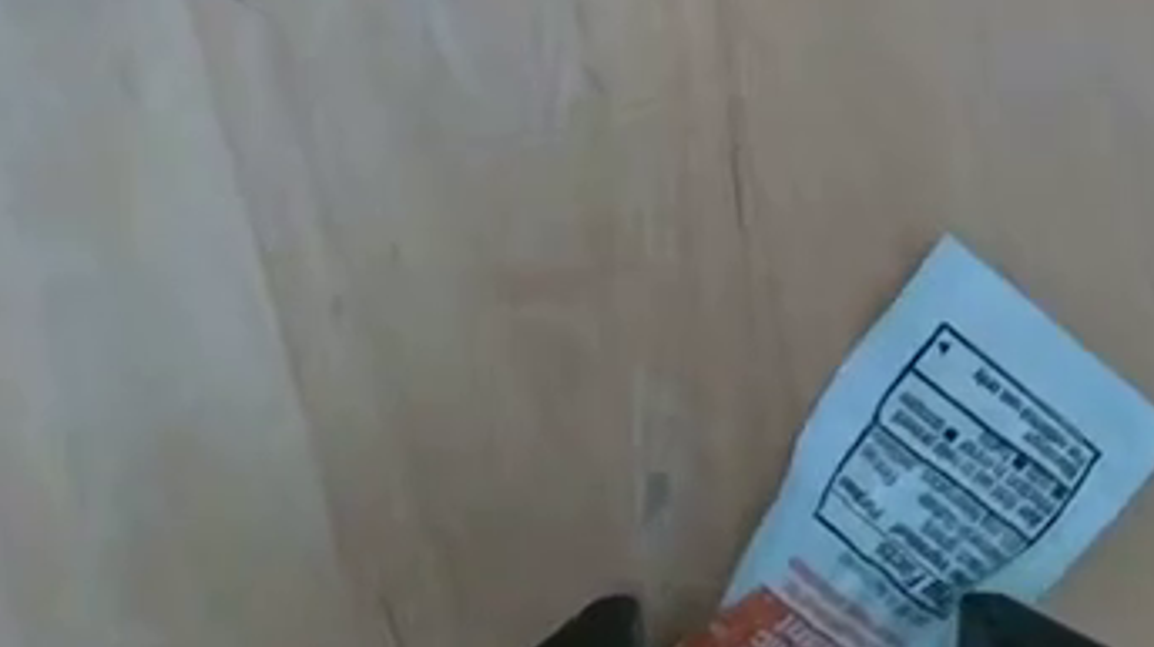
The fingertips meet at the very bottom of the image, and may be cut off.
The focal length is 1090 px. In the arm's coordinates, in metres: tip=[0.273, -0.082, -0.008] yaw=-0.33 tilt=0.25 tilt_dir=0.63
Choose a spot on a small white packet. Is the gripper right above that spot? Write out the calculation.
Small white packet: pixel (984, 447)
Where the gripper would land: (790, 632)
Offset right in the picture ≈ 0.018 m
Offset up in the picture ≈ 0.019 m
Picture right, in the arm's axes = (cos(yaw), sin(yaw)) = (cos(-0.33), sin(-0.33)) = (0.946, -0.324)
Picture up, in the arm's axes = (-sin(yaw), cos(yaw)) = (0.324, 0.946)
Move = offset right · picture right + offset up · picture up = 0.018 · (0.946, -0.324) + 0.019 · (0.324, 0.946) = (0.023, 0.012) m
New position = tip + move = (0.273, -0.082) + (0.023, 0.012) = (0.296, -0.070) m
Distance to move = √(0.023² + 0.012²) = 0.026 m
Lined up (within 0.02 m)? 0.026 ≥ 0.02, so no
